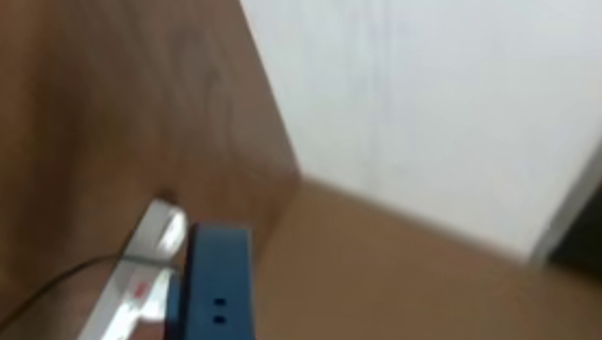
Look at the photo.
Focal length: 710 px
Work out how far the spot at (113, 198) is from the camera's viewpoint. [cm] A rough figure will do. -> 62 cm
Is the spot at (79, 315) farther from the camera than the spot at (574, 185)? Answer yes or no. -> no
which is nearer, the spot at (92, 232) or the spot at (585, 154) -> the spot at (92, 232)
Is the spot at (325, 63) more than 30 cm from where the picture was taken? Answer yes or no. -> yes
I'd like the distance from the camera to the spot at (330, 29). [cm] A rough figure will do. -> 68 cm
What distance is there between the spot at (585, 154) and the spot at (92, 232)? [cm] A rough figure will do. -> 46 cm
